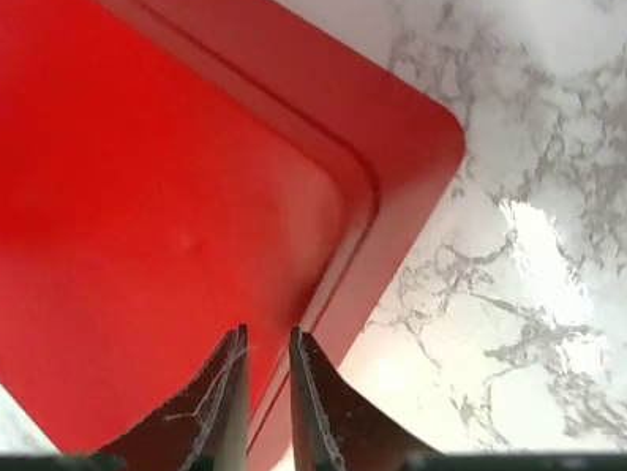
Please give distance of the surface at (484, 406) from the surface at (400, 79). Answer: The distance is about 11 centimetres.
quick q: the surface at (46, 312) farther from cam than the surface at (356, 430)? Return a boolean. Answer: true
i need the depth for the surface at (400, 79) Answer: About 19 centimetres from the camera.
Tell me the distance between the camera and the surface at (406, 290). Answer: That's 22 centimetres.
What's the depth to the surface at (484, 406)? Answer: That's 22 centimetres.
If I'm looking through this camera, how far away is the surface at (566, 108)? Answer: I'd say 17 centimetres.
